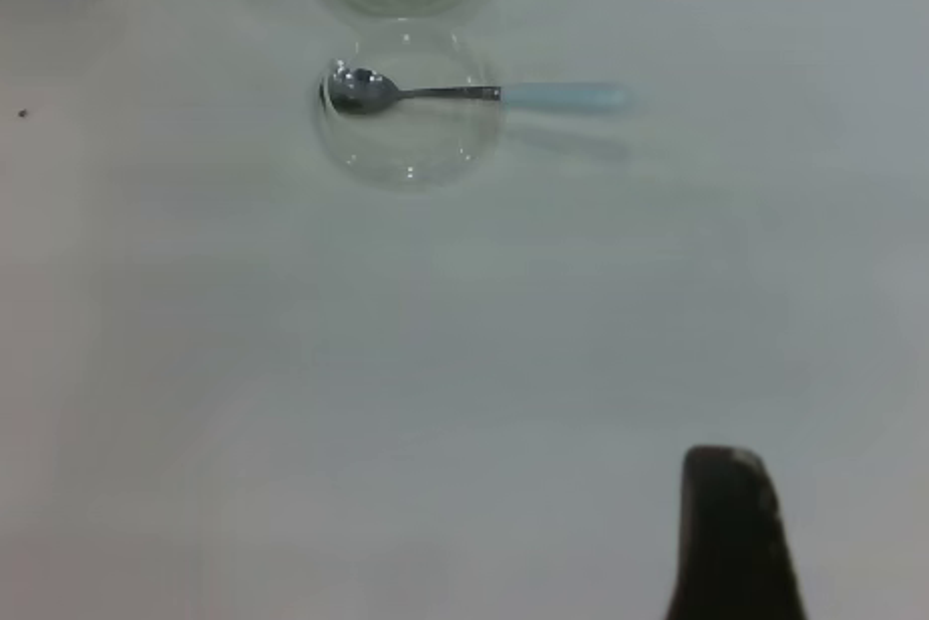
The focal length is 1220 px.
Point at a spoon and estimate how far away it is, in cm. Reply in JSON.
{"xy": [358, 91], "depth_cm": 56.6}
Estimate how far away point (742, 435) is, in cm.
49.0
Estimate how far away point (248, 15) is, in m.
0.60
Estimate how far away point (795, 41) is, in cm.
59.5
